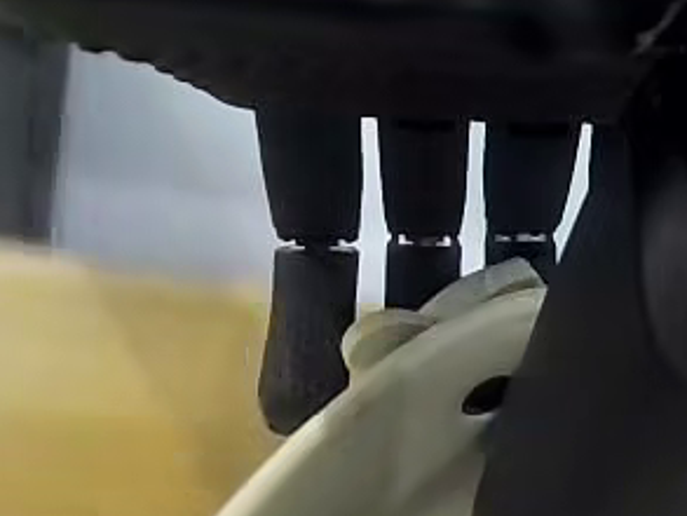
The spot at (643, 489) and the spot at (313, 514): which one is nearer to the camera? Format: JSON
Answer: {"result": "spot at (643, 489)"}
Now find how far the spot at (162, 43) is from the spot at (277, 80). Report lengths in mm. Format: JSON
Answer: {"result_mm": 11}
How far back from the lens is the spot at (277, 80) in mm? Format: JSON
Answer: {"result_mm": 72}
